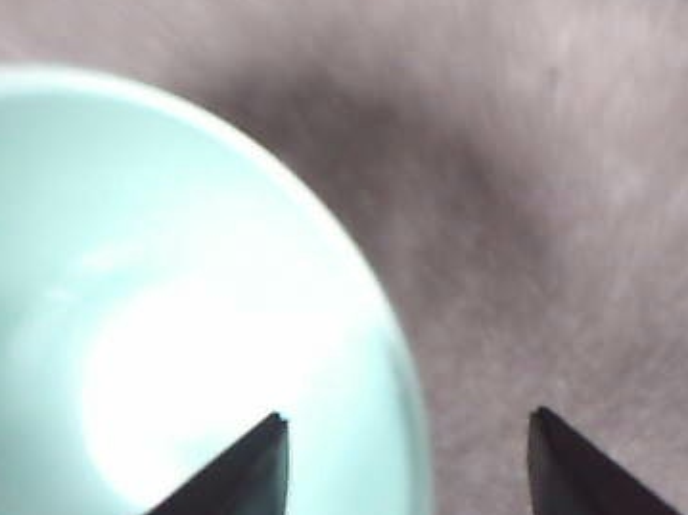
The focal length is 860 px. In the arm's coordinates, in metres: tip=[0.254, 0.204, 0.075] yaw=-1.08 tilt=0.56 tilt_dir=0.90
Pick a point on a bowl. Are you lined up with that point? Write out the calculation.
Bowl: at (66, 389)
Spot straight below the gripper: (428, 433)
Offset right in the image ≈ -0.084 m
Offset up in the image ≈ 0.004 m
Image right, in the arm's axes = (cos(yaw), sin(yaw)) = (cos(-1.08), sin(-1.08)) = (0.471, -0.882)
Image up, in the arm's axes = (-sin(yaw), cos(yaw)) = (0.882, 0.471)
Move = offset right * image right + offset up * image up = -0.084 * (0.471, -0.882) + 0.004 * (0.882, 0.471) = (-0.036, 0.076) m
Target = tip + move = (0.254, 0.204) + (-0.036, 0.076) = (0.218, 0.280) m
Length of the move = sqrt((-0.036)^2 + 0.076^2) = 0.084 m
Lined up (within 0.02 m)? 0.084 >= 0.02, so no
